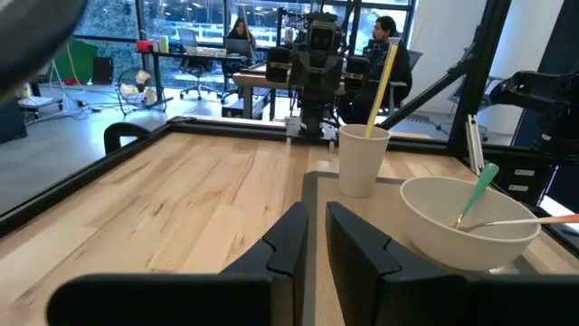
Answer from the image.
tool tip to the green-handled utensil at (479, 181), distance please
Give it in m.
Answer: 0.391 metres.
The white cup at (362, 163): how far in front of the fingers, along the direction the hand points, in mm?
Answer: 363 millimetres.
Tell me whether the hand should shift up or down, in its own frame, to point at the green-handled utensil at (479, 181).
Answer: Down.
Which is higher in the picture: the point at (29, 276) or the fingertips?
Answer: The fingertips.
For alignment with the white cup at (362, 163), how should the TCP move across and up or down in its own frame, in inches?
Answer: Right: 4.2 inches and down: 4.2 inches.
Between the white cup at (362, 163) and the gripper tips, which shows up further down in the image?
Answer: The gripper tips.
